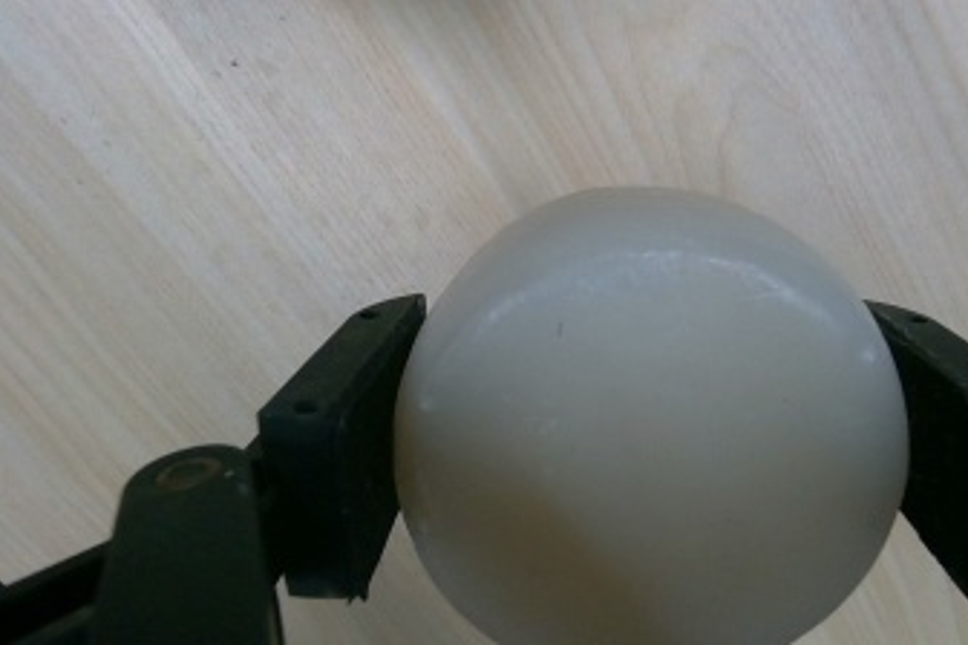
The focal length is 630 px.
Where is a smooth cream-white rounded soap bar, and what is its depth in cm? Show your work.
Position in the image: (652, 433)
Endpoints: (399, 416), (903, 416)
Size in the image = 903 - 399 = 504 px
Physical size ≈ 6.1 cm
Depth = focal length · physical size / size in the image = 630 · 6.1 / 504 = 7.6 cm
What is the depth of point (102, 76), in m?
0.152
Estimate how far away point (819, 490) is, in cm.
7.5
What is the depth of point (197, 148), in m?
0.157
